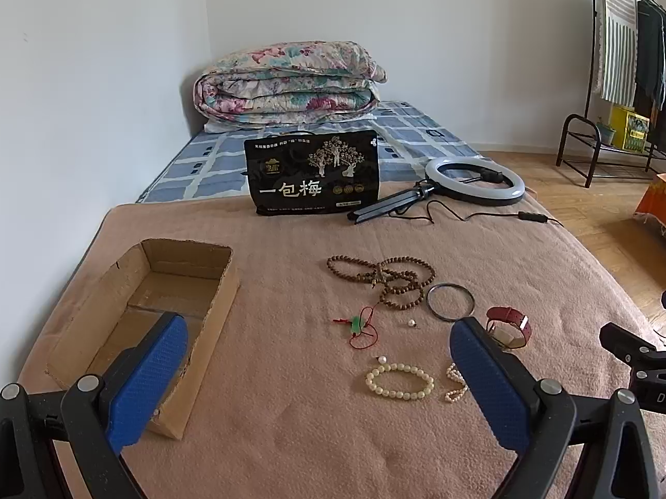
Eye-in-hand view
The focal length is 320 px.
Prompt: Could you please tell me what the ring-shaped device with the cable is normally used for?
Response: Lighting for photos or videos

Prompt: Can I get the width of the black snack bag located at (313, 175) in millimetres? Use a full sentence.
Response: The span of the black snack bag located at (313, 175) from edge to edge is 150 millimetres.

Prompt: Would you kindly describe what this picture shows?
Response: Robot grippers reach over a bed where an open cardboard box, a black bag, a ring light, and assorted bracelets and beads are laid out, with a folded floral quilt at the far end.

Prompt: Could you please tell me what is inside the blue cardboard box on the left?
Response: The cardboard box on the left is actually brown, and it appears to be empty.

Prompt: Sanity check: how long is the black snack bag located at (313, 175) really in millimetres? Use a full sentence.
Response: The longest side of the black snack bag located at (313, 175) is approximately 240 millimetres.

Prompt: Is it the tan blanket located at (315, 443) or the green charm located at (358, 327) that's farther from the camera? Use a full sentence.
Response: For the tan blanket located at (315, 443) versus the green charm located at (358, 327), the deeper object is the green charm.

